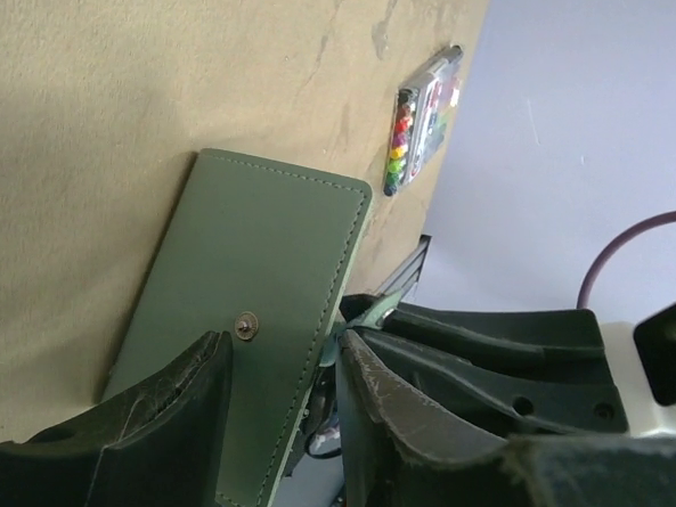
Distance of point (524, 83) from the lens?

Point (524, 83) sits about 62.9 cm away.

Which is the more distant of point (456, 410) and point (599, 272)?

The farther one is point (599, 272).

Tell me which of point (170, 242) and point (366, 258) is more distant from the lens.

It would be point (366, 258).

